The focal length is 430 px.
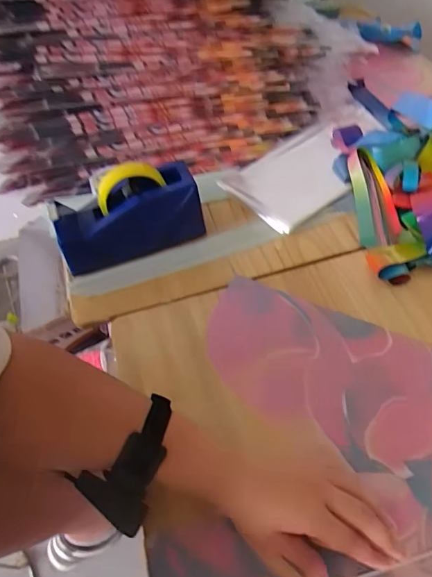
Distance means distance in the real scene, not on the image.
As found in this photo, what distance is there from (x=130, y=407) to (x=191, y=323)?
19.2 cm

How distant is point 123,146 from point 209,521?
0.582 m

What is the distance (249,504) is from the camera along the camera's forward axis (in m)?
0.388

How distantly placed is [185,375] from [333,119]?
542 millimetres

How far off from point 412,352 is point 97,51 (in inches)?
26.23

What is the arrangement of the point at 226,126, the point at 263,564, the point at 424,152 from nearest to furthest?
the point at 263,564, the point at 424,152, the point at 226,126

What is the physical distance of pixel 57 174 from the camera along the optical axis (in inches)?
29.06

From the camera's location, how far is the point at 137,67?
72.3cm

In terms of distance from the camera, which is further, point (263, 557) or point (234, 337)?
point (234, 337)

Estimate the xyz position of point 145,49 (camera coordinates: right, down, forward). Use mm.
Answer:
(-117, -396, 720)

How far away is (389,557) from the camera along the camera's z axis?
376mm

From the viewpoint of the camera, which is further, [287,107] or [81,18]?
[287,107]

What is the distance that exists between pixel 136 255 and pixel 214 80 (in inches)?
13.93

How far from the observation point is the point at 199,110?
0.758m

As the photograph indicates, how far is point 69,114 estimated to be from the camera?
720 mm

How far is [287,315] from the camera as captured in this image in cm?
55.7

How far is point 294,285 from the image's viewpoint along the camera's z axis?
1.971 ft

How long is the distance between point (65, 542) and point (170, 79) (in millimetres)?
818

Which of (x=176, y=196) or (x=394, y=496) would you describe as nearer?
(x=394, y=496)

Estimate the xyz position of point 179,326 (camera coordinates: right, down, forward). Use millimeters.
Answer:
(-47, 50, 570)

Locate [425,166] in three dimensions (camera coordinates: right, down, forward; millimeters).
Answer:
(330, -191, 682)

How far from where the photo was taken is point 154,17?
28.59 inches

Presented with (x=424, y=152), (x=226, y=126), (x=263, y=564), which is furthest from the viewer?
(x=226, y=126)
